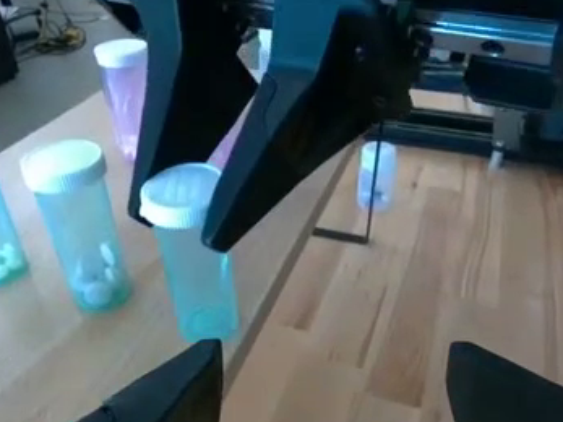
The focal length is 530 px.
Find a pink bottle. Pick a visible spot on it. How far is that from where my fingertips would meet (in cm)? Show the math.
Where the fingertips would meet: pixel (345, 367), depth: about 11.0 cm
Pink bottle: pixel (122, 54), depth: about 26.6 cm
Ahead = object depth - fingertip depth = 26.6 - 11.0 = 15.6 cm
Right of the fingertips: about -9.9 cm
Down from the fingertips: about -13.2 cm
Total distance = sqrt(ahead^2 + right^2 + down^2) = sqrt(15.6^2 + (-9.9)^2 + (-13.2)^2) = 22.7 cm
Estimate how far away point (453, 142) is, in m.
0.610
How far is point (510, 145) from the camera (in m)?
0.581
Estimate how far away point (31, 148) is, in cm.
31.4
